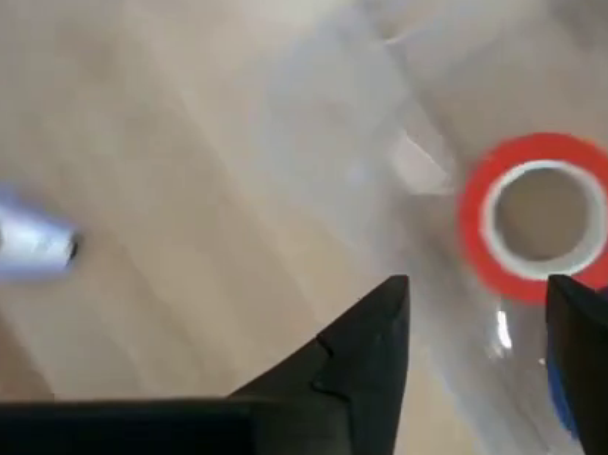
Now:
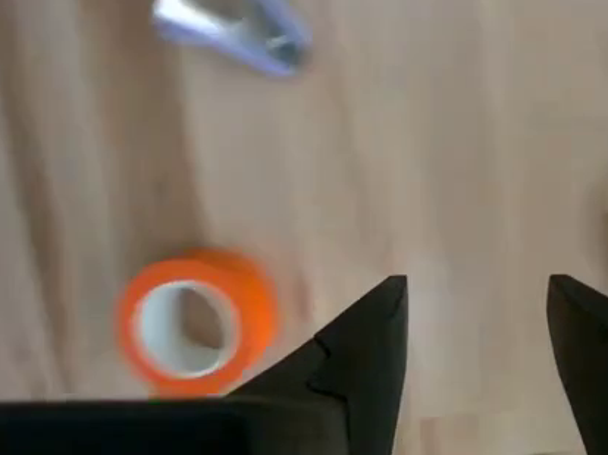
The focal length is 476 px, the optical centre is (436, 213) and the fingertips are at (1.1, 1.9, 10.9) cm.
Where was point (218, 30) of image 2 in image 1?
out of view
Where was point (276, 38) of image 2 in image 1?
[42, 241]
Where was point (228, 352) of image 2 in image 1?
out of view
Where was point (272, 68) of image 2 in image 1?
[57, 269]
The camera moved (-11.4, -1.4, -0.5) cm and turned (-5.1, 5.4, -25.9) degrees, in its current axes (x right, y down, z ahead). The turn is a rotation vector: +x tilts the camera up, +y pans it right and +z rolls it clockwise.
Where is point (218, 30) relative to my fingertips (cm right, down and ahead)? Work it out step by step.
Match in image 1: out of view, so can't triangulate
Depth by eye: about 19.1 cm
Right of the camera: about -8.9 cm
Down from the camera: about -7.5 cm
From the fingertips = (right, down, depth) - fingertips = (-8.9, -7.5, 19.1) - (1.1, 1.9, 10.9) = (-10.0, -9.4, 8.2) cm
If I closed now, would that point be between the fingertips? no
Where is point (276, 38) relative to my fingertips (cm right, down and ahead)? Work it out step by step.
Match in image 1: (42, 241)
Lens distortion: small
Without the rotation = (42, 241) rotated by (5.1, -5.4, 25.9) degrees = (-5, -3)
Parallax in x = -5 - 276 = -281 px
Pixels from centre = -5 - 436 = -441 px
Depth = (focal length * move right - pixels from centre * move ahead) / parallax = (476 * (-11.4) - (-441) * (-0.5)) / (-281) = (-5426.4 - 220.5) / (-281) = -5646.9 / (-281) = 20.1 cm
Right of the camera = (x - centre x) * depth / focal length = (276 - 436) * 20.1 / 476 = -6.8 cm
Down from the camera = (y - centre y) * depth / focal length = (38 - 213) * 20.1 / 476 = -7.4 cm
From the fingertips = (right, down, depth) - fingertips = (-6.8, -7.4, 20.1) - (1.1, 1.9, 10.9) = (-7.9, -9.3, 9.2) cm
If I closed now, would that point be between the fingertips? no
